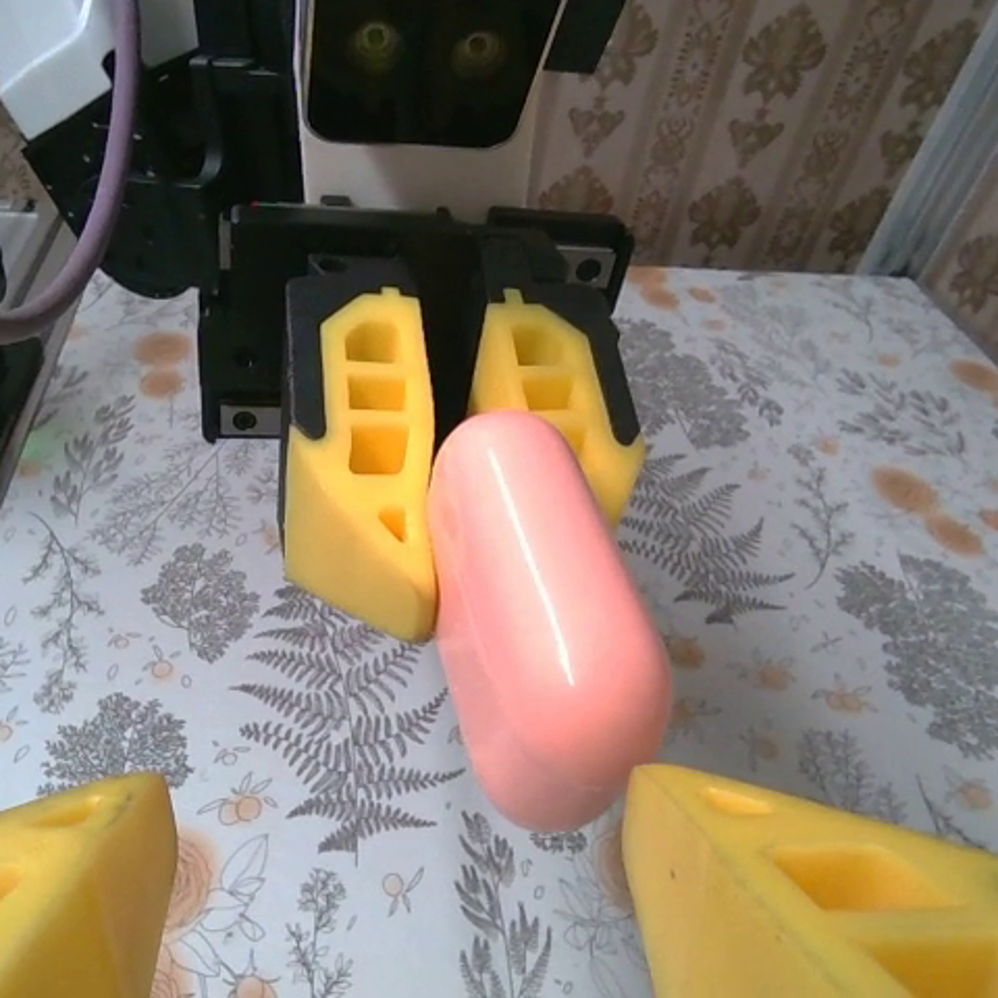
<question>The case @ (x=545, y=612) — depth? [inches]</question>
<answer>~4.1 inches</answer>
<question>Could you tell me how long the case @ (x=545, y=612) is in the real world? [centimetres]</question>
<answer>~5.9 centimetres</answer>
